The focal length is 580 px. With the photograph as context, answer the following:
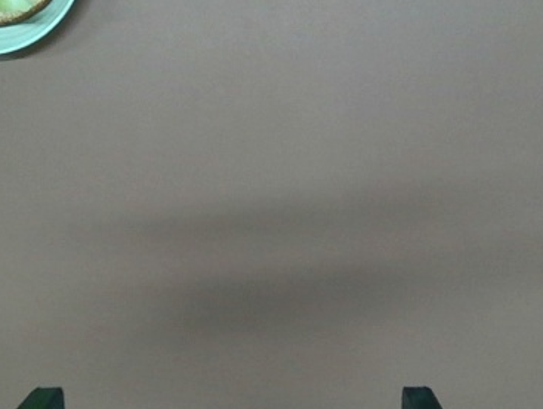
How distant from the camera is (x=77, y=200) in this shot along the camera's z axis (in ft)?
1.84

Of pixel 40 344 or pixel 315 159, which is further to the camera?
pixel 40 344

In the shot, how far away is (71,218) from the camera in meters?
0.56

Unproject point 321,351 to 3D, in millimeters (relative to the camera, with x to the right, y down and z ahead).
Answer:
(51, 150, 592)

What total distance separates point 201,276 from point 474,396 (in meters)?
0.31

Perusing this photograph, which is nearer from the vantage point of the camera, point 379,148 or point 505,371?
point 379,148

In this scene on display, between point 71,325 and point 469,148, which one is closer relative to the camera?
point 469,148

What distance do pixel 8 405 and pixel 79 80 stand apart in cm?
35.0

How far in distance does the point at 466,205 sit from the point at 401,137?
0.09 metres

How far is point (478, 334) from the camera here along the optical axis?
0.59 m

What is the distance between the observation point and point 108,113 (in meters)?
0.54

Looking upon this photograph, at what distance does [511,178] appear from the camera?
0.55 meters

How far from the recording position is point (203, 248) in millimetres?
570

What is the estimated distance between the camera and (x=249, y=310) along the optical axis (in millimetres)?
584

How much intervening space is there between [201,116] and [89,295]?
0.21 m

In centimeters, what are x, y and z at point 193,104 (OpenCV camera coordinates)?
(-7.4, -9.5, 54.1)

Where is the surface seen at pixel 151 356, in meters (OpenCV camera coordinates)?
(-0.124, 0.156, 0.595)

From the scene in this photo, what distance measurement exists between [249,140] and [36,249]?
240mm

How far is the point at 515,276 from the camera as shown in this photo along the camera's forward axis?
0.57m

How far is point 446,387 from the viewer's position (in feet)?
1.97
